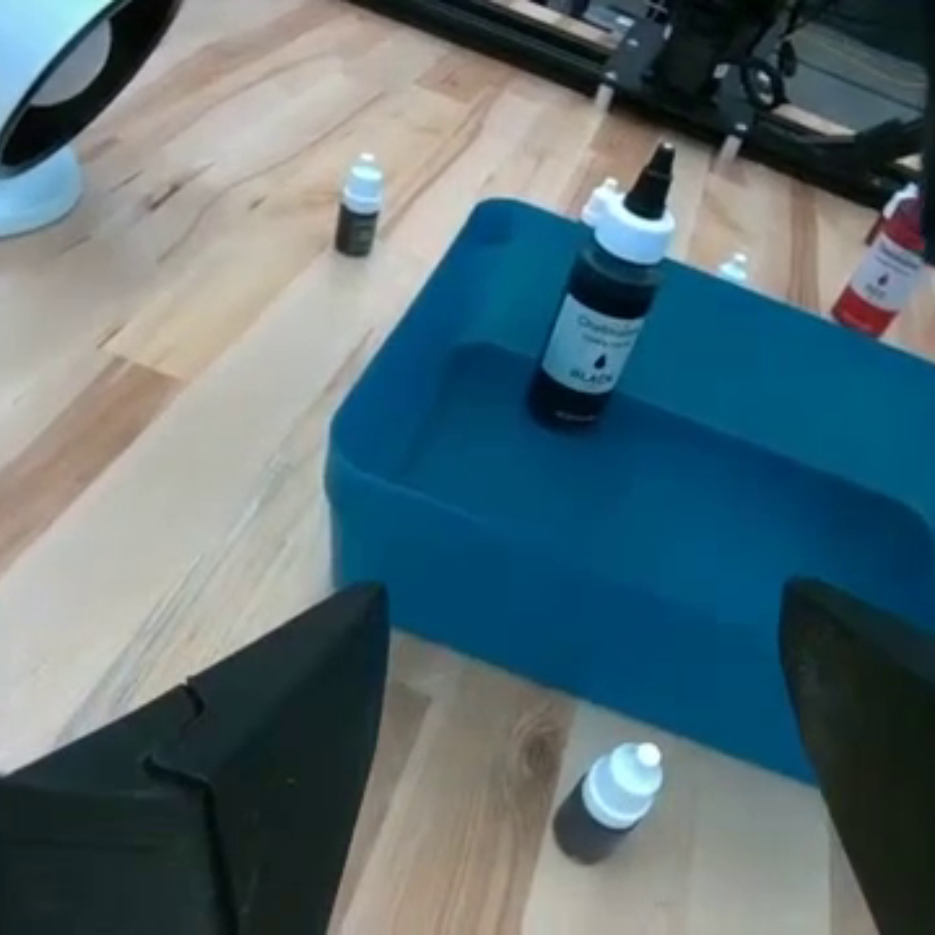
Question: If we keep only the pixel columns to the left of the white cap at column 627, row 775's center, is the white cylinder at column 9, row 66's center kept?
Answer: yes

Question: If the white cap at column 627, row 775 were moved to the other side of the white cylinder at column 9, row 66, which way would it travel in the picture, left or right?
Answer: left

Question: Working up from the photo's lower edge, would the white cap at column 627, row 775 be met sooner than the white cylinder at column 9, row 66?
Answer: yes

